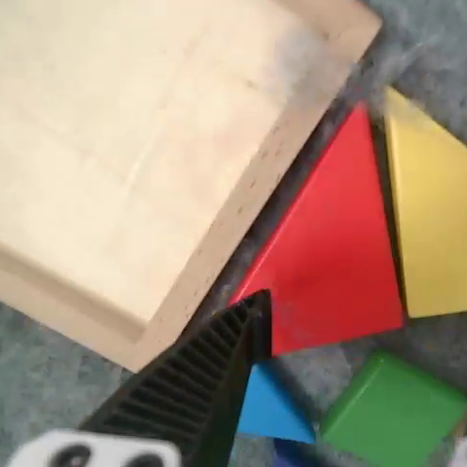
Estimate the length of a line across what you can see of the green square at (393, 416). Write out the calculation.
Actual size ≈ 3.4 cm
Edge pixels: (345, 390), (439, 441)
Size in pixels = √((439 - 345)² + (441 - 390)²) = 107 px
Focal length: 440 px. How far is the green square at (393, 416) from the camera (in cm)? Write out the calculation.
Distance from the camera = focal length × actual size / size in pixels = 440 × 3.4 / 107 = 14.0 cm
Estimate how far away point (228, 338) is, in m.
0.104
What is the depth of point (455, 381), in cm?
15.2
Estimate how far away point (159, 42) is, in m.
0.121
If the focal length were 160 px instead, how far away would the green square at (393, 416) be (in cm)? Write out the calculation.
Distance from the camera = focal length × actual size / size in pixels = 160 × 3.4 / 107 = 5.1 cm
